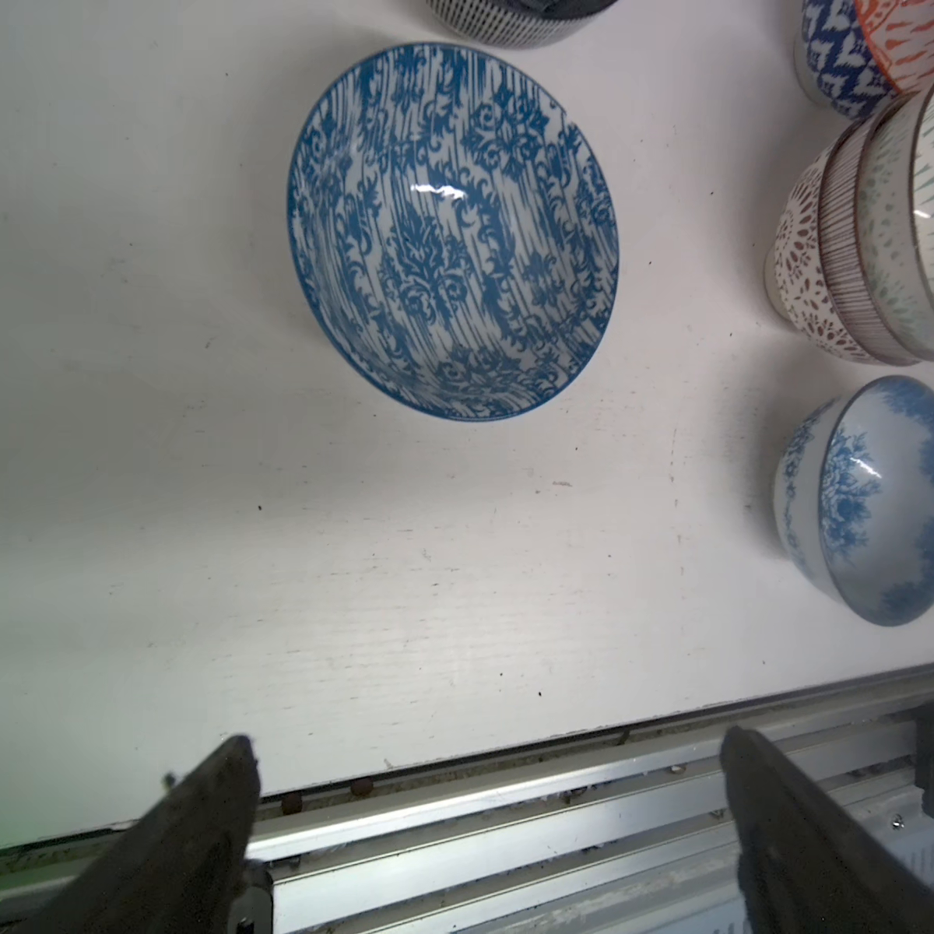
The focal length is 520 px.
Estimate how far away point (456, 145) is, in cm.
20.6
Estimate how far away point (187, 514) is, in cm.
19.7
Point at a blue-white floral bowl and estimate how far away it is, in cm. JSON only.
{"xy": [872, 475], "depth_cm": 31.1}
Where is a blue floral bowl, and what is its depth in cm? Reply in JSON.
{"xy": [452, 215], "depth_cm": 22.0}
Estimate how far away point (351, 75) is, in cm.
16.1
